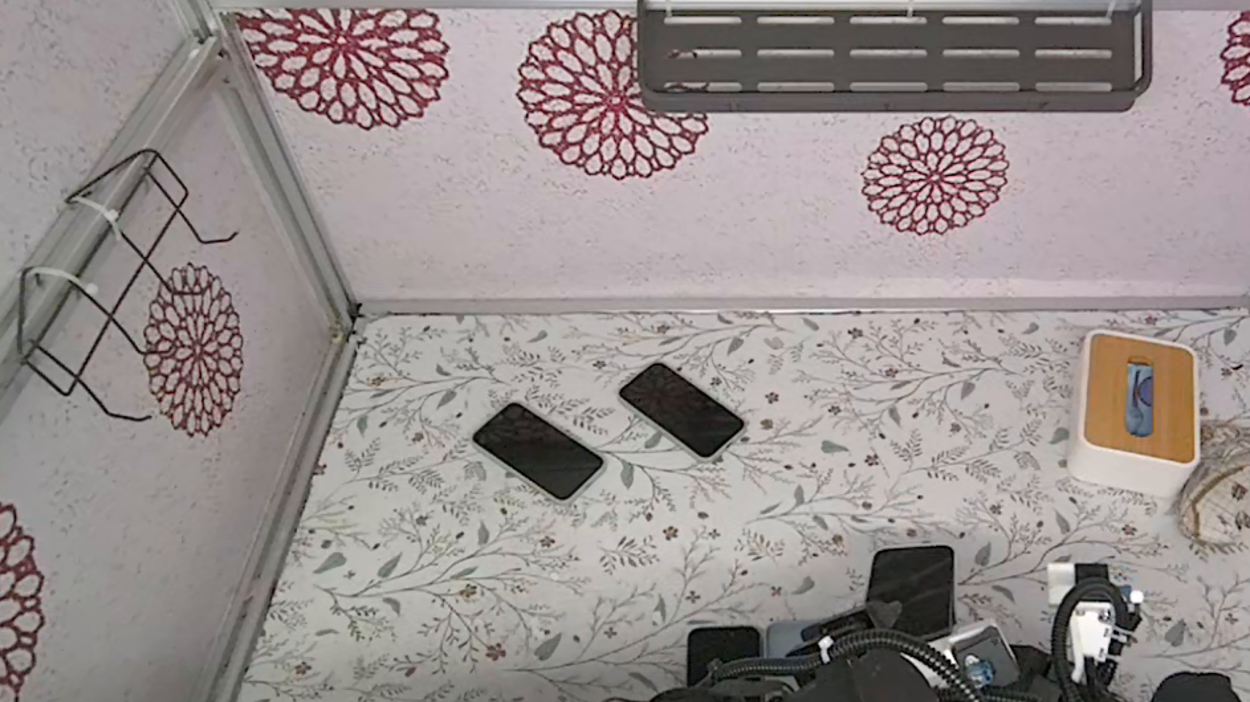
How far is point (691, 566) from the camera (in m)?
1.008
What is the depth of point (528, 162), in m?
1.113
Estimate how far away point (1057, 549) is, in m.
1.026
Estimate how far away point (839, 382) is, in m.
1.167
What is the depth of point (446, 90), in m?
1.039
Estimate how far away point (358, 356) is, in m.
1.193
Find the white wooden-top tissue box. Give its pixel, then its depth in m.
(1136, 403), 1.107 m
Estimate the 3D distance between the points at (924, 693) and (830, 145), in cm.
72.3
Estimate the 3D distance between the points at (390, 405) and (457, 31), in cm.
42.4
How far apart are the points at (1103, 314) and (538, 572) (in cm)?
75.3
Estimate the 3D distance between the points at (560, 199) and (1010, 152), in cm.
52.3
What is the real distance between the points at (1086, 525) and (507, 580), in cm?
60.3
